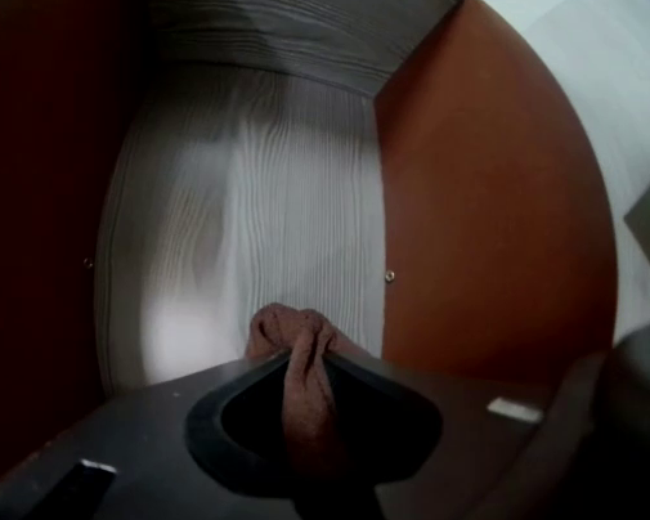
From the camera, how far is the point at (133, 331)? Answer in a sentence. From the viewpoint of this photo, the point at (133, 331) is 85 millimetres away.
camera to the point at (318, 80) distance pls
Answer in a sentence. The point at (318, 80) is at a depth of 144 millimetres.
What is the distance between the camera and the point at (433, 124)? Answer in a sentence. Measured from the camera, the point at (433, 124) is 104 millimetres away.
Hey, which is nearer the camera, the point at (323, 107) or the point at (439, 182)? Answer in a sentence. Between the point at (323, 107) and the point at (439, 182), the one more in the foreground is the point at (439, 182).
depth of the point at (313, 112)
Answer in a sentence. By my estimate, the point at (313, 112) is 140 millimetres from the camera.
